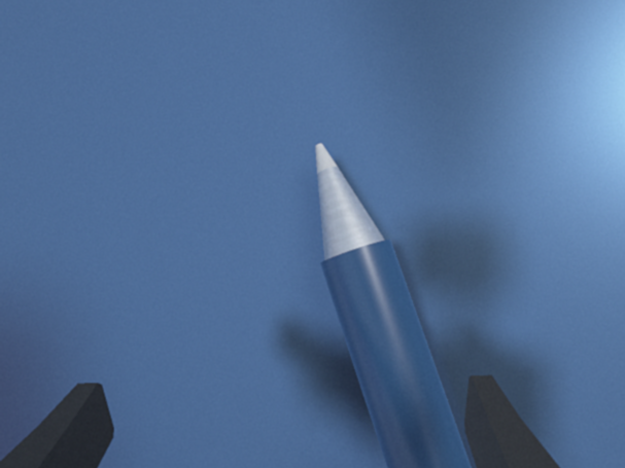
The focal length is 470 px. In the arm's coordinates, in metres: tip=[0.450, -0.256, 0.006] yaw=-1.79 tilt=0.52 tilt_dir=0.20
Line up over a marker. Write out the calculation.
Marker: pixel (385, 336)
Spot straight below the gripper: (337, 358)
Offset right in the image ~ 0.015 m
Offset up in the image ~ 0.008 m
Image right, in the arm's axes = (cos(yaw), sin(yaw)) = (cos(-1.79), sin(-1.79)) = (-0.217, -0.976)
Image up, in the arm's axes = (-sin(yaw), cos(yaw)) = (0.976, -0.217)
Move = offset right * image right + offset up * image up = 0.015 * (-0.217, -0.976) + 0.008 * (0.976, -0.217) = (0.005, -0.016) m
New position = tip + move = (0.450, -0.256) + (0.005, -0.016) = (0.455, -0.272) m
Length of the move = sqrt(0.005**2 + (-0.016)**2) = 0.017 m
Lined up before moving (within 0.02 m)? 0.017 < 0.02, so yes
